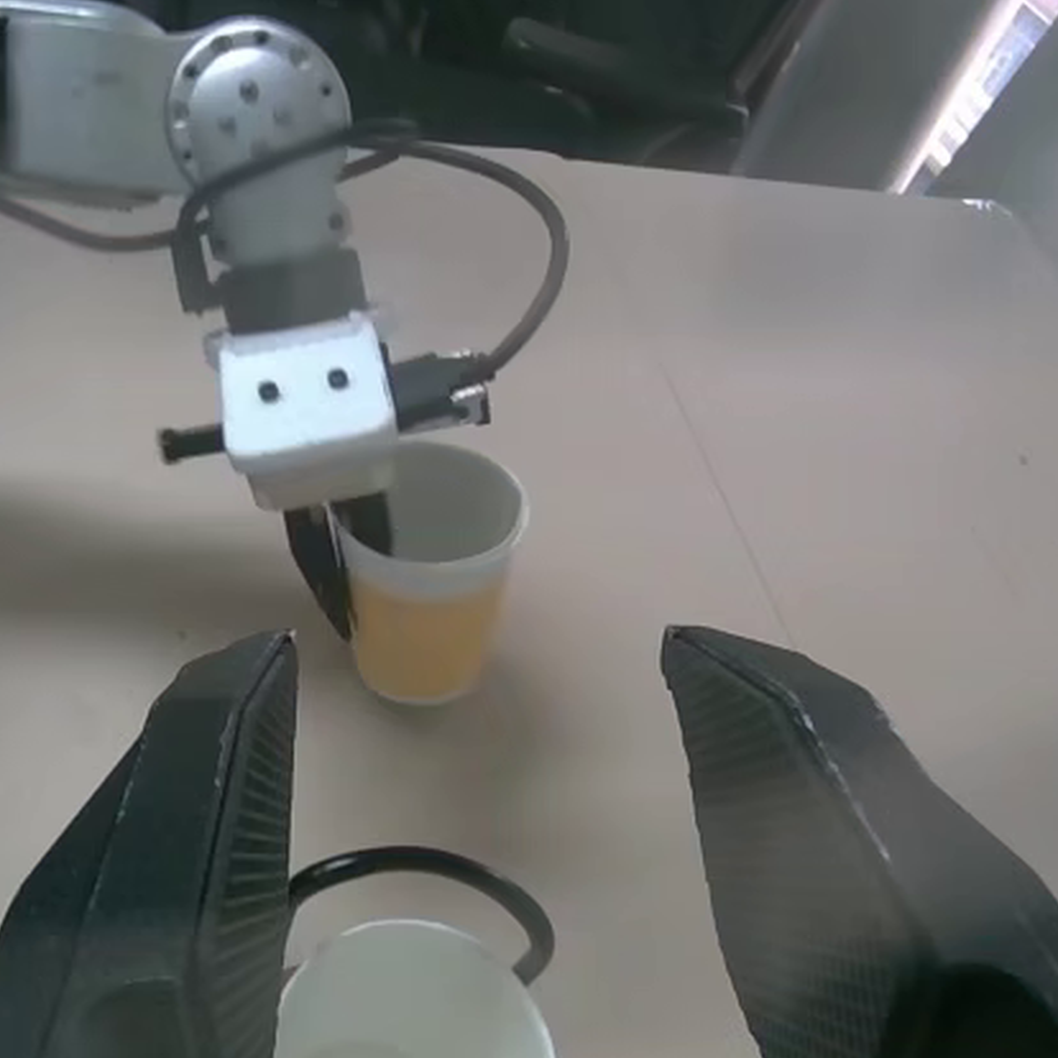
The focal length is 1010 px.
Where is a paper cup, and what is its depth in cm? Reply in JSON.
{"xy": [425, 586], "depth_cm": 34.6}
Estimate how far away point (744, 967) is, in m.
0.081
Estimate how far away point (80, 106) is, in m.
0.296
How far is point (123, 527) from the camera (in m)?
0.442
